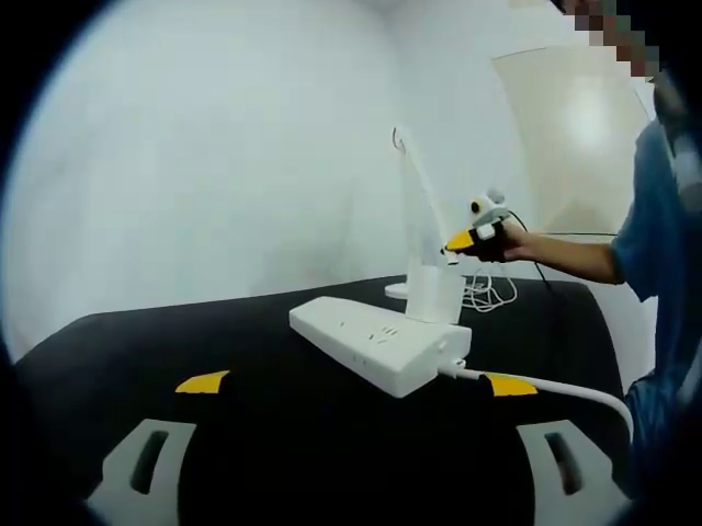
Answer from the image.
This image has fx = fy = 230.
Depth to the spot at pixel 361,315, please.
Somewhere near 17.1 cm.
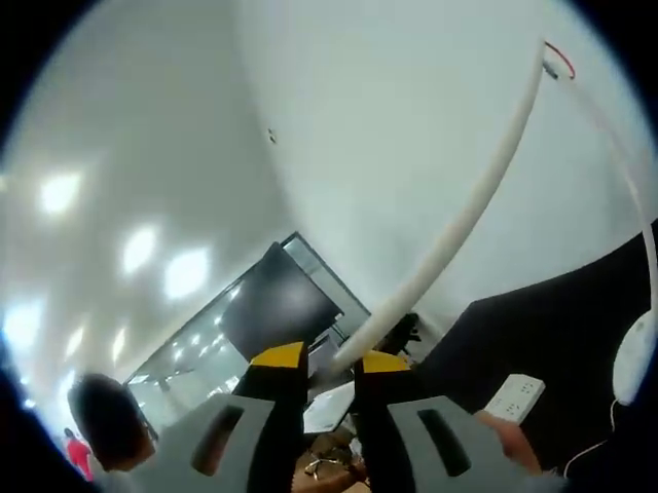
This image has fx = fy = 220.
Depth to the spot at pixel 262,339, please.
Somewhere near 89.4 cm.
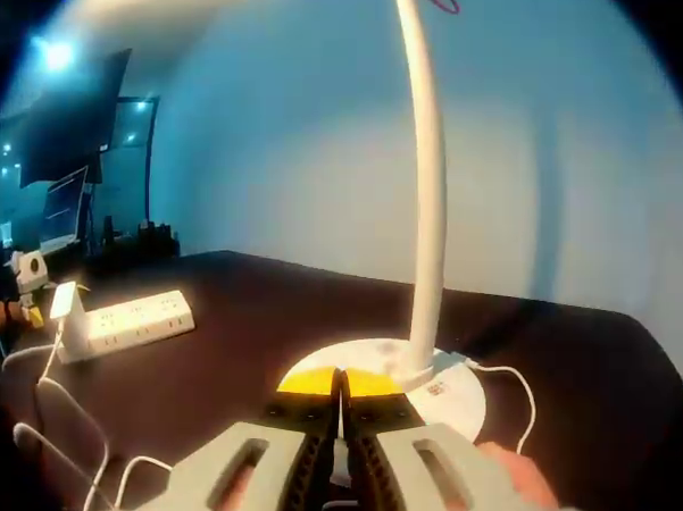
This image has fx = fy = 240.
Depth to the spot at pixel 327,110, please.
Somewhere near 47.6 cm.
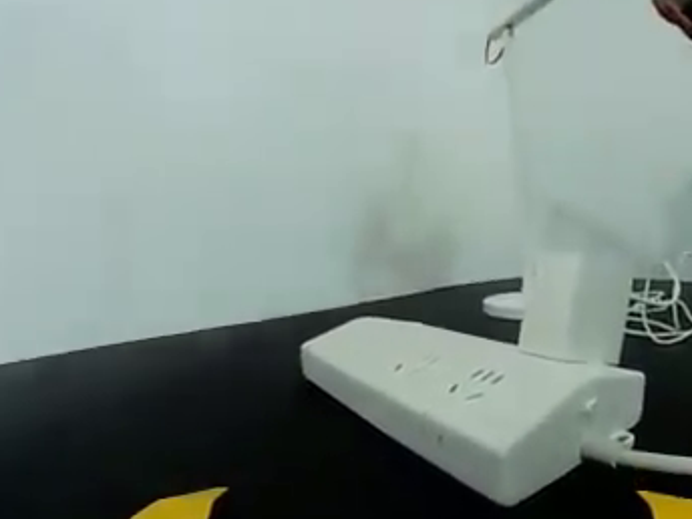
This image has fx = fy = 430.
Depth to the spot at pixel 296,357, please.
Somewhere near 38.2 cm.
